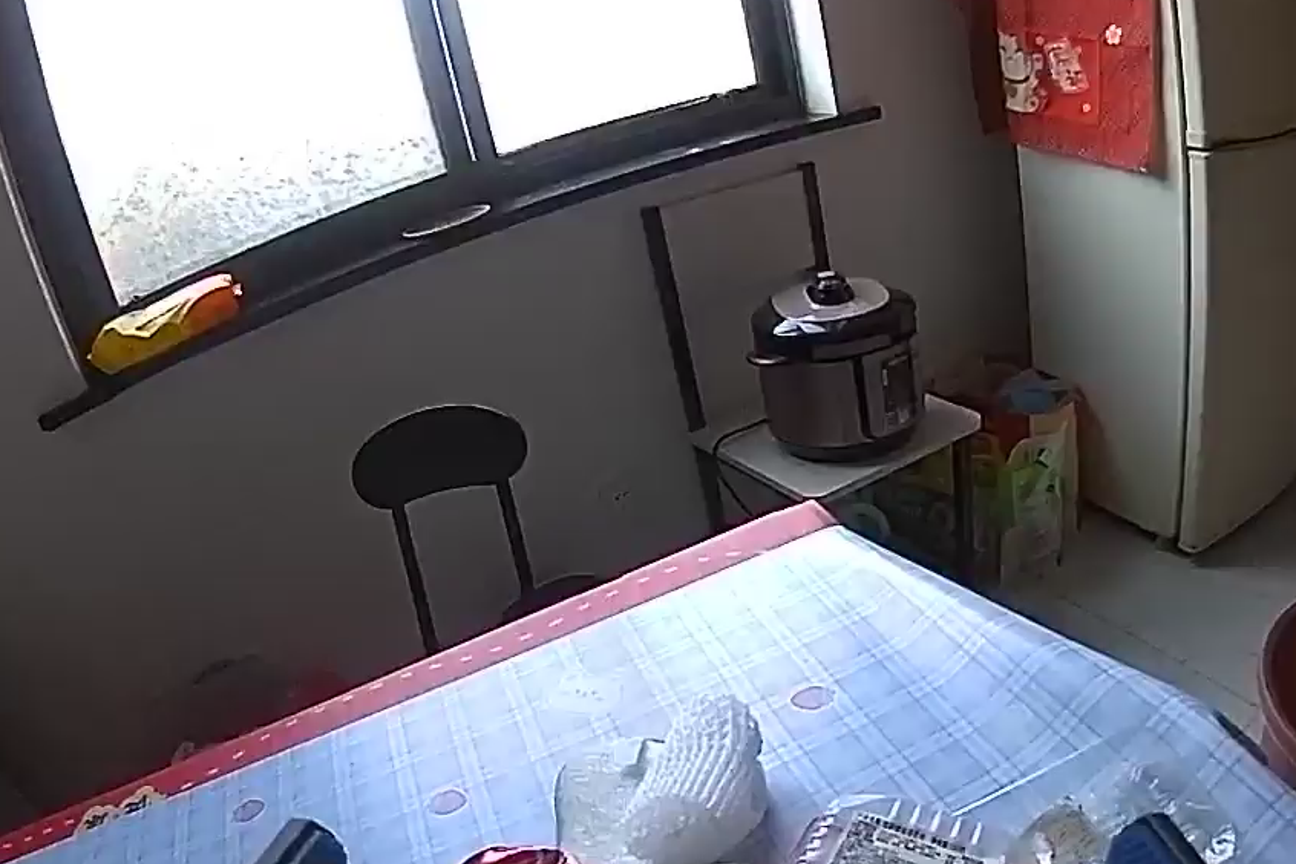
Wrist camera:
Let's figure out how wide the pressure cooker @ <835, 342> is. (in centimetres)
It's about 25.3 centimetres across.
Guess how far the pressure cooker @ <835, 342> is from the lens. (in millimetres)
1420 millimetres from the camera.
